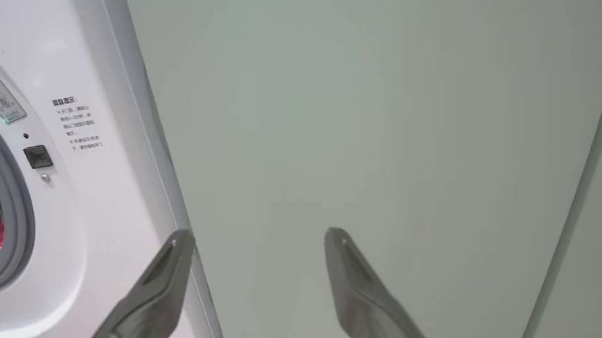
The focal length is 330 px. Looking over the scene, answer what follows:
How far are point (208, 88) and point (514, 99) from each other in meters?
0.283

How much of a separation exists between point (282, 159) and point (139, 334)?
27.5cm

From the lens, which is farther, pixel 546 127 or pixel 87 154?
pixel 546 127

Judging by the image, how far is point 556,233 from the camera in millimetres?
412

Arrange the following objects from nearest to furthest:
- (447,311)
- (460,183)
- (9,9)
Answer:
1. (9,9)
2. (460,183)
3. (447,311)

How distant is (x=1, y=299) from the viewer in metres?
0.379

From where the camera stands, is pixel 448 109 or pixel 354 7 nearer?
pixel 354 7

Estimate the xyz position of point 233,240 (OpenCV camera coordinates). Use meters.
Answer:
(-0.076, 0.081, 0.366)

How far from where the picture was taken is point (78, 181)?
30.4 centimetres

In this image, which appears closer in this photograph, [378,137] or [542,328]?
[378,137]

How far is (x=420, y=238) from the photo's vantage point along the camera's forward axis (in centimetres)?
39.2

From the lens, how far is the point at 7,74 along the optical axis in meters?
0.268

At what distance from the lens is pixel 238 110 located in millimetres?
312

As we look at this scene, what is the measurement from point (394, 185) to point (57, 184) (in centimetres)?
35.8

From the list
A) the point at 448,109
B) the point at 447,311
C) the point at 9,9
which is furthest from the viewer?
the point at 447,311

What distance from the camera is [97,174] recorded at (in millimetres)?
304

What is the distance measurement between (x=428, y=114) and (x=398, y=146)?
3.8 cm

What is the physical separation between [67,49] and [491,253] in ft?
1.606

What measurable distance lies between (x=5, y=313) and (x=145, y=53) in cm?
42.2

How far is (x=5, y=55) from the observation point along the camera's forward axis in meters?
0.256

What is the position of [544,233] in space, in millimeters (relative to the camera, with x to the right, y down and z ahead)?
(283, 77, 410)

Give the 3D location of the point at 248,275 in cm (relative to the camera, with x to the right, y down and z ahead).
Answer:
(-6.3, 13.0, 38.8)

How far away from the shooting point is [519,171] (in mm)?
372
